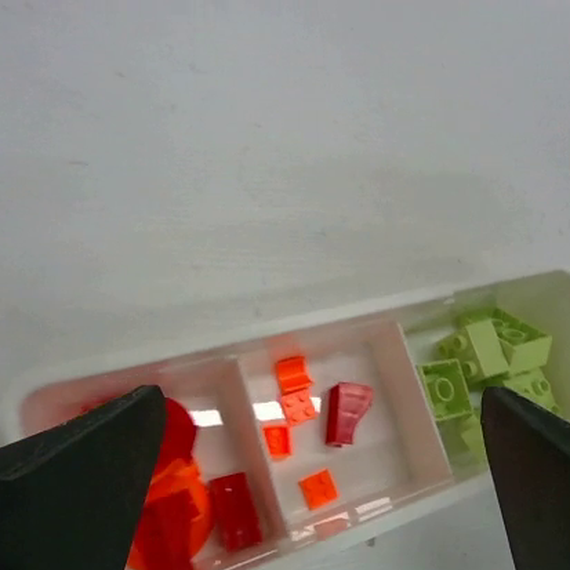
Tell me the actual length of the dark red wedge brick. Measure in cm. About 3.2 cm
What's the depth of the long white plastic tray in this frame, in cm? About 32.4 cm
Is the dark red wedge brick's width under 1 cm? Nope
